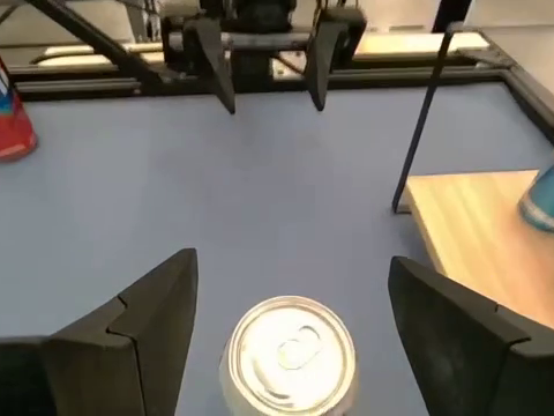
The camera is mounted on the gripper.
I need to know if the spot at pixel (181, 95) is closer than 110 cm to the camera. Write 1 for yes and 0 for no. 1
